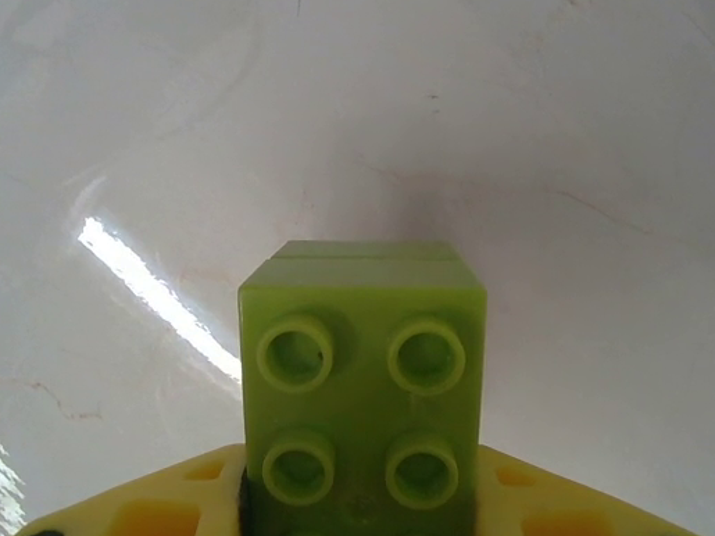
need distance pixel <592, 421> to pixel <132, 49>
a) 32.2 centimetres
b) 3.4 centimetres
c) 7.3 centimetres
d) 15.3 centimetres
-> d) 15.3 centimetres
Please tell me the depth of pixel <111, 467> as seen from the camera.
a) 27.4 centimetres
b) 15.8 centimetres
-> b) 15.8 centimetres
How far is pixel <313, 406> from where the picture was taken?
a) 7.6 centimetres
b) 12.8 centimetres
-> a) 7.6 centimetres
